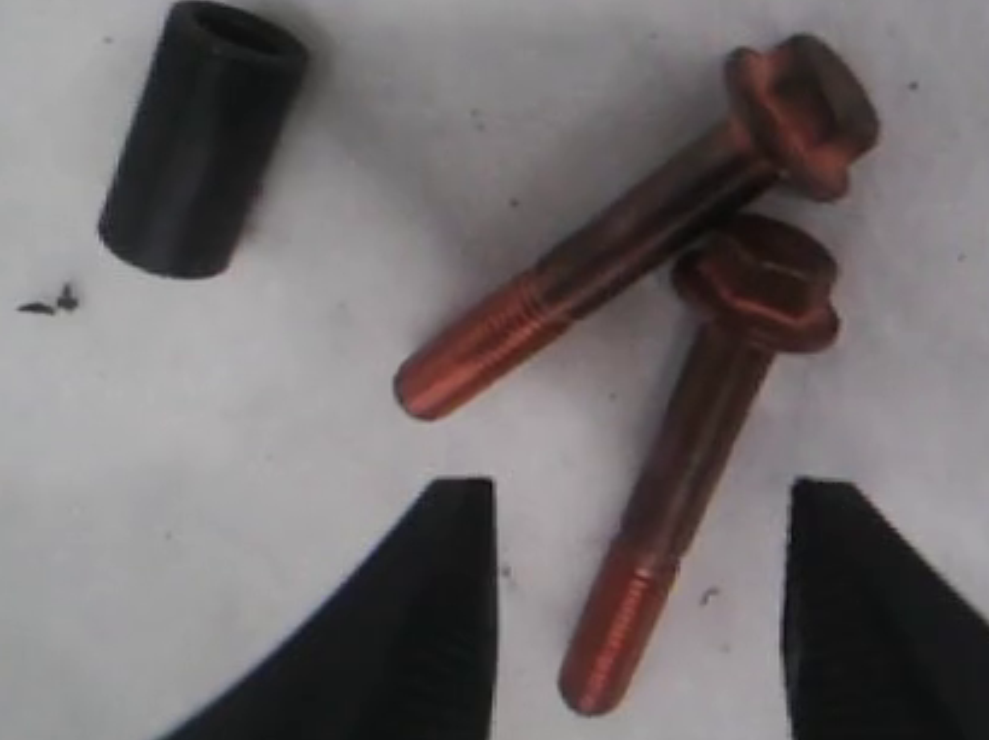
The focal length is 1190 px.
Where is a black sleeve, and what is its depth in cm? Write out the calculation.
Position in the image: (203, 136)
Edge pixels: (159, 273), (247, 13)
Apparent size = √((247 − 159)² + (273 − 13)²) = 274 px
Actual size ≈ 3.6 cm
Depth = focal length × actual size ÷ apparent size = 1190 × 3.6 ÷ 274 = 15.6 cm
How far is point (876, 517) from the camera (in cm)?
10.6
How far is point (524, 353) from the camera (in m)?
0.154
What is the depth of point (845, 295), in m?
0.146
